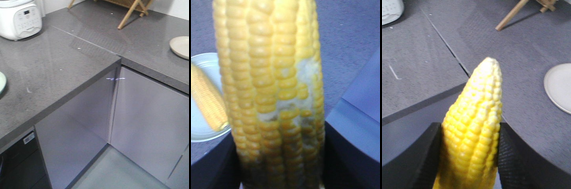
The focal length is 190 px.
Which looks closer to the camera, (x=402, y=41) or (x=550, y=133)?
(x=550, y=133)

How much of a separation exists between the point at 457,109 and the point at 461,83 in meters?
0.517

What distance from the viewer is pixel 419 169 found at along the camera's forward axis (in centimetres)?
7.0

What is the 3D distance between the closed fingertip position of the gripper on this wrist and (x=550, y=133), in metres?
0.459

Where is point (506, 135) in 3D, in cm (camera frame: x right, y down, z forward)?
(1.5, 2.1, 10.0)

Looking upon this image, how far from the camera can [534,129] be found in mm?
535

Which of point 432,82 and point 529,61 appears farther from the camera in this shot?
point 529,61

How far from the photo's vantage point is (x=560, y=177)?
6.6 centimetres

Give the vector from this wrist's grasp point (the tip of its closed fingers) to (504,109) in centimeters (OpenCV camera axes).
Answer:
(8.6, 1.7, 45.0)

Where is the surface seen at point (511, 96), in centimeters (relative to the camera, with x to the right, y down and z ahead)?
(10.9, 0.6, 60.1)

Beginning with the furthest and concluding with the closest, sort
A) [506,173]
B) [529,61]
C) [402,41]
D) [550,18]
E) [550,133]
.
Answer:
[550,18]
[402,41]
[529,61]
[550,133]
[506,173]

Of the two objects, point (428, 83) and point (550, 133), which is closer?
point (550, 133)

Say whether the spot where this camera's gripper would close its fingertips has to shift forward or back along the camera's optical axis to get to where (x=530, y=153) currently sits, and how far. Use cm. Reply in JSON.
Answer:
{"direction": "back", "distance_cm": 3.7}

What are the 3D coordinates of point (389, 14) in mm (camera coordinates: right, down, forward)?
(-354, -325, 772)

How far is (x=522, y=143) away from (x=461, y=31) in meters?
0.756

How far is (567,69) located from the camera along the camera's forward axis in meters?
0.640

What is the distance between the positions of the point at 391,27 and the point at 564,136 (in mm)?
765

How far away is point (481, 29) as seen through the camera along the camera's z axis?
793 millimetres

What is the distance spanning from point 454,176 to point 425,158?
0.099ft

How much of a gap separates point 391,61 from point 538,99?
518 millimetres

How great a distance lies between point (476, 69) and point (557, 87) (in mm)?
548

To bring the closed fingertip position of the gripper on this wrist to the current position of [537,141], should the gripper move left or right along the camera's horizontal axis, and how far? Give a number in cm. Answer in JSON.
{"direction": "right", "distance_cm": 16.2}

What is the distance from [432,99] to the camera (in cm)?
60.5

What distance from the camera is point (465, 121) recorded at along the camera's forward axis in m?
0.107

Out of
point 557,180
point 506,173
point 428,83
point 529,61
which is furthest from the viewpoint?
point 529,61

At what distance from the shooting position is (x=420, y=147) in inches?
3.37

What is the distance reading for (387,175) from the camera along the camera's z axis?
0.064m
